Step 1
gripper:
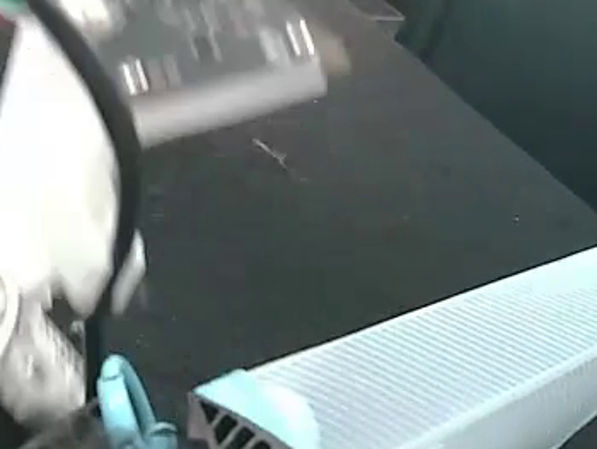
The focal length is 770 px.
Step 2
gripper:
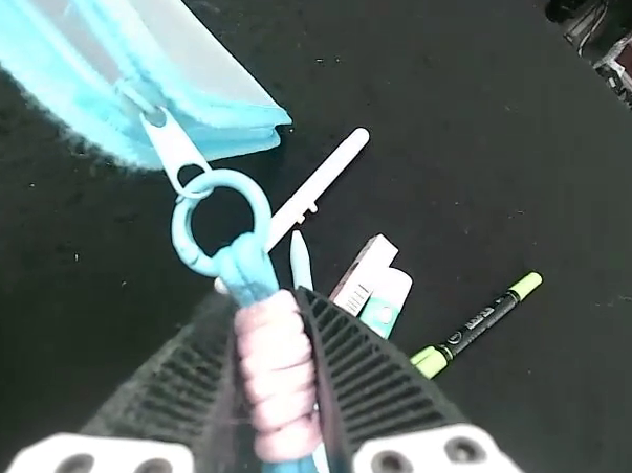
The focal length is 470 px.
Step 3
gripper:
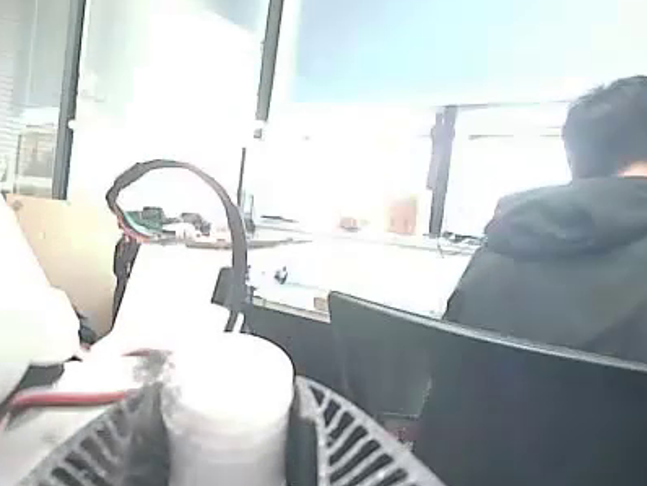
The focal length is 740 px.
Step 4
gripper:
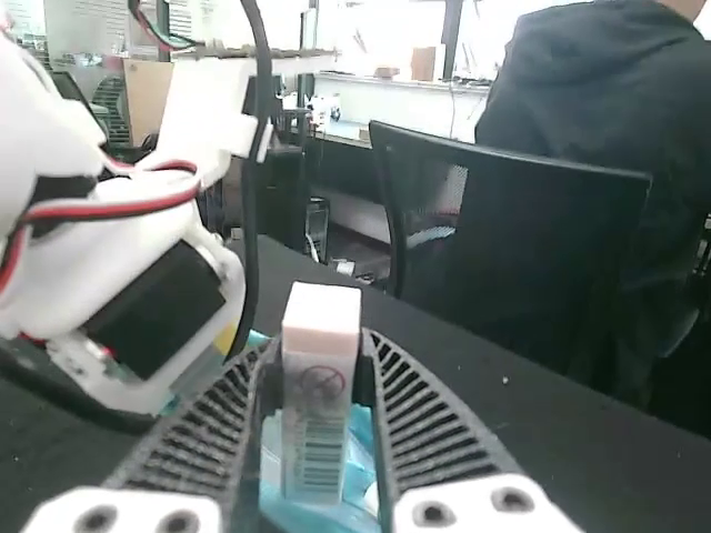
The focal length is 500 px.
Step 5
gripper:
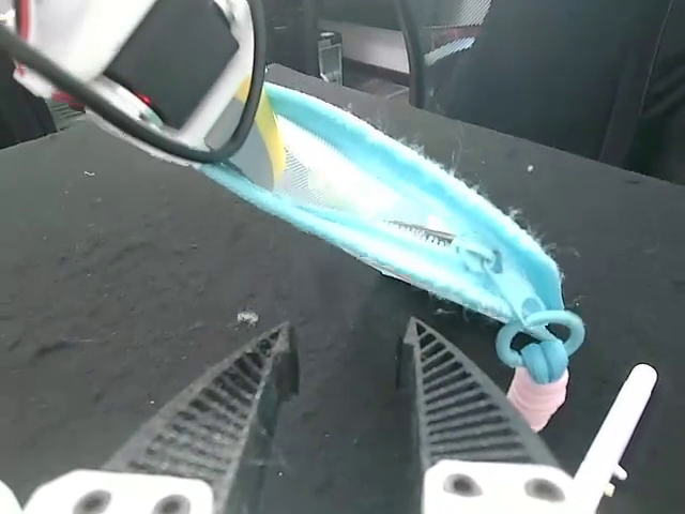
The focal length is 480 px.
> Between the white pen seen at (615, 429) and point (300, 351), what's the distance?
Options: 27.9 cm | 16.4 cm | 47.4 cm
16.4 cm
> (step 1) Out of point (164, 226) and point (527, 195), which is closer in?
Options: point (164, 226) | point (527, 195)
point (164, 226)
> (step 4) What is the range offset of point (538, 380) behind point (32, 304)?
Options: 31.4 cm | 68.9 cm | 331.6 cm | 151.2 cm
31.4 cm
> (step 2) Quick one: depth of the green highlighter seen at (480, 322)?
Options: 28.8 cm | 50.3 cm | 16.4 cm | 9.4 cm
28.8 cm
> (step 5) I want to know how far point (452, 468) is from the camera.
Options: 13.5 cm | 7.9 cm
7.9 cm
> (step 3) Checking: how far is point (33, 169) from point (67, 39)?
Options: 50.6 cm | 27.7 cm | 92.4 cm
50.6 cm
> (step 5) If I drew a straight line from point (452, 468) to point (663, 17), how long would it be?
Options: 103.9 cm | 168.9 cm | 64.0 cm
64.0 cm
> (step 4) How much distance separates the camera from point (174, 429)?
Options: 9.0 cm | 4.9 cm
9.0 cm
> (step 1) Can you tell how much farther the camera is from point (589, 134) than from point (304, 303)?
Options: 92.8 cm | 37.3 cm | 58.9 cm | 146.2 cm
37.3 cm
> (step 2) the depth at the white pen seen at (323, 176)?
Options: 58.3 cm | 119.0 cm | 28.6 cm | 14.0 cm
28.6 cm
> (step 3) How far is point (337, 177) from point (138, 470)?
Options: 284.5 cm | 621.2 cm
284.5 cm
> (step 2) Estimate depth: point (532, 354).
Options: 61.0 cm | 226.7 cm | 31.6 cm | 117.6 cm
31.6 cm
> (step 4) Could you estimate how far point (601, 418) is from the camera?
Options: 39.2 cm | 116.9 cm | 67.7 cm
39.2 cm
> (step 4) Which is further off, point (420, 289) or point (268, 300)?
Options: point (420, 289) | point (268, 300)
point (420, 289)
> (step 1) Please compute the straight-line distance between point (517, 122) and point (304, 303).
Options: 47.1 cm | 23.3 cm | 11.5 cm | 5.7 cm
47.1 cm
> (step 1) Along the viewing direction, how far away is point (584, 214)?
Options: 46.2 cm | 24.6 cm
46.2 cm
